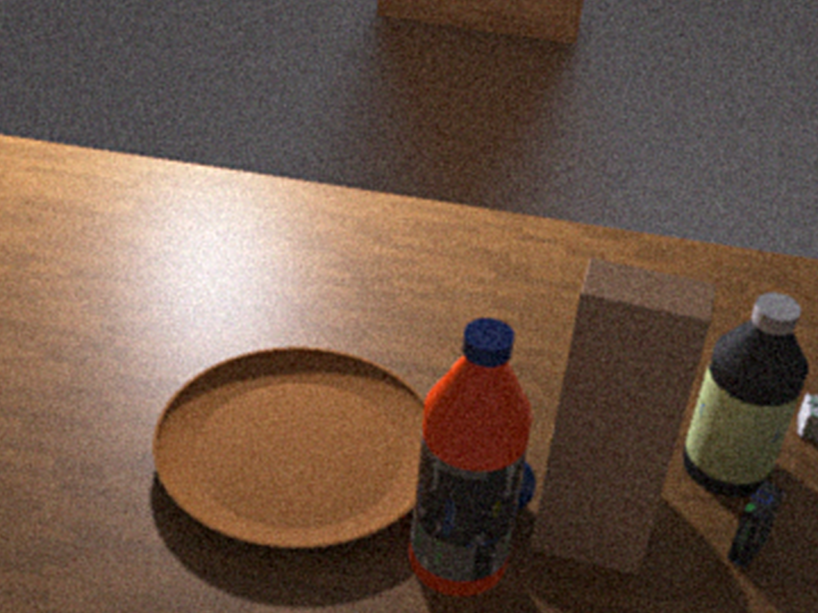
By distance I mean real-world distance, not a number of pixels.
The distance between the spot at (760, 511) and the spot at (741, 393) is 8 cm.
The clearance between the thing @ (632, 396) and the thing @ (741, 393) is 7 cm.
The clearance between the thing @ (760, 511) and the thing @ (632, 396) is 6 cm.
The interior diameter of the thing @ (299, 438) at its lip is 20 cm.
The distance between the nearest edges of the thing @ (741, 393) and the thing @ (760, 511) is 3 cm.
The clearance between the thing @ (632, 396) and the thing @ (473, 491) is 2 cm.
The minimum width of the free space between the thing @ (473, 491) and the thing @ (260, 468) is 1 cm.
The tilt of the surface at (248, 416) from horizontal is 0 degrees.
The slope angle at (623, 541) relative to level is 90 degrees.
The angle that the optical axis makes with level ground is 38 degrees.
